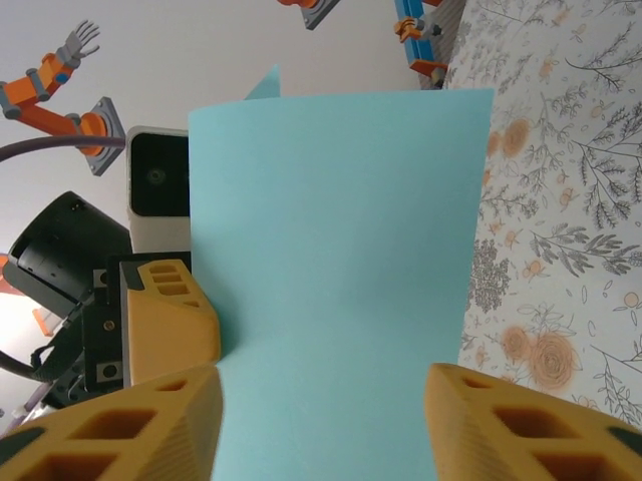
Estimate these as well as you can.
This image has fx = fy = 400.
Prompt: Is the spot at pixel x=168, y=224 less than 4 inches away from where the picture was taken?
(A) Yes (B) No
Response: (B) No

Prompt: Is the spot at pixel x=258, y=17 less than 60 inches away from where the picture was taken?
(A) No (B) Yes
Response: (B) Yes

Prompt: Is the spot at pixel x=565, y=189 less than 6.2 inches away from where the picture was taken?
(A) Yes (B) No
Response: (B) No

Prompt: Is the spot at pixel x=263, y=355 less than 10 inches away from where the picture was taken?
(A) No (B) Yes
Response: (B) Yes

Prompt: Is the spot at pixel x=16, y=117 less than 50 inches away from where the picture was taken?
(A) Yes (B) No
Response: (A) Yes

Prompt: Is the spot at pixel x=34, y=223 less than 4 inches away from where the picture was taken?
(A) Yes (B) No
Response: (B) No

